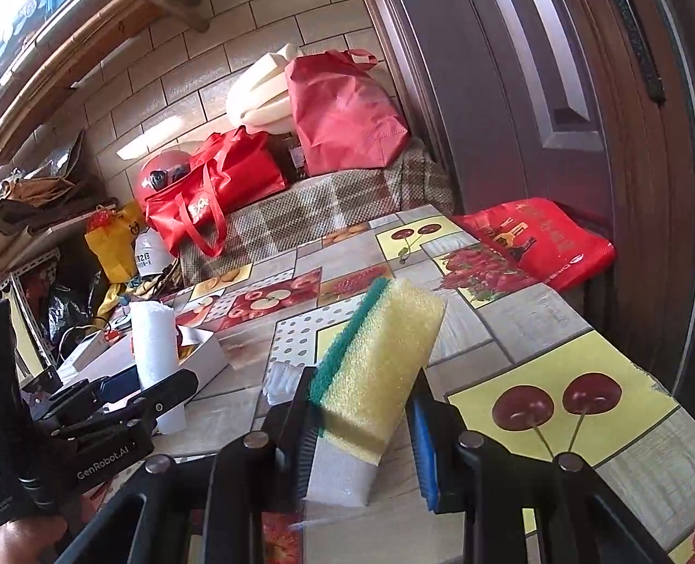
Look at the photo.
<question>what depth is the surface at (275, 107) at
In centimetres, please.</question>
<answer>79.0 cm</answer>
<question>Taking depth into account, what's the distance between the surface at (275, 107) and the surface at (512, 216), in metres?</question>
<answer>0.651 m</answer>
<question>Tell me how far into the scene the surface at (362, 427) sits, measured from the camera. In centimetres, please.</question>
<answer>9.0 cm</answer>
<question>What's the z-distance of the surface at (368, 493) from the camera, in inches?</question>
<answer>6.4 in</answer>
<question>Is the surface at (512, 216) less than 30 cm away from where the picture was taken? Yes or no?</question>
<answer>no</answer>
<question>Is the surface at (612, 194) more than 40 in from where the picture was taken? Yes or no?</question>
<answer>no</answer>
